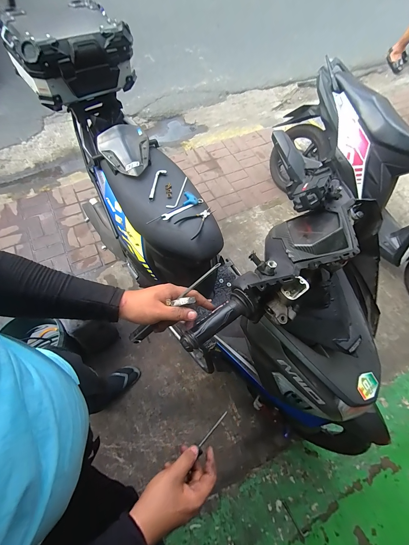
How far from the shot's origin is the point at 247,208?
1.96 metres

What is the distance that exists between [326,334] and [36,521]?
0.58 meters

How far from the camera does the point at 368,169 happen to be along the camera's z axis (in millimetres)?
1416

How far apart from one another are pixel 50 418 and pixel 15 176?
7.659 feet

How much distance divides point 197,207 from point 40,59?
2.358 ft

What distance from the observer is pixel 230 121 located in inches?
95.59

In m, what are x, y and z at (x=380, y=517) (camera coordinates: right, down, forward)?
(0.709, 0.990, 1.081)

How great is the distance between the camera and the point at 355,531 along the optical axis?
1.06 meters

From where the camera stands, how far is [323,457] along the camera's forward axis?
3.794 feet

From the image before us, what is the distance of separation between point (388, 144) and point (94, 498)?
2025 millimetres

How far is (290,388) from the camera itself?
0.61 metres

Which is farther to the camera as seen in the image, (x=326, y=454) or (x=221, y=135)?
(x=221, y=135)

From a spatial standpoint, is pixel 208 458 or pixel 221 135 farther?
pixel 221 135

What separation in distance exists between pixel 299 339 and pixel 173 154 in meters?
2.08

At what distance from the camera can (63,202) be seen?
1775 millimetres

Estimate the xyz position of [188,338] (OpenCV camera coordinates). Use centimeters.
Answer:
(-2.8, 10.5, 38.9)

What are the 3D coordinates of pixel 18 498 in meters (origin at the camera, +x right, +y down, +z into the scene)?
(-0.176, 0.210, 0.222)

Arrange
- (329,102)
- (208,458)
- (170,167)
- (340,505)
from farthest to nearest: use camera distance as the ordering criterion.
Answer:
(329,102)
(340,505)
(170,167)
(208,458)

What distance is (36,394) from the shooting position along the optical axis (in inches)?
11.66

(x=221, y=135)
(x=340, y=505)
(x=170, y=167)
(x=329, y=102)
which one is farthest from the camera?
(x=221, y=135)

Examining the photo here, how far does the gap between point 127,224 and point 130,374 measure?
79.1cm

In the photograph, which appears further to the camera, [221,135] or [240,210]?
[221,135]

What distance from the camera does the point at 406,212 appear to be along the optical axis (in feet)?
6.96
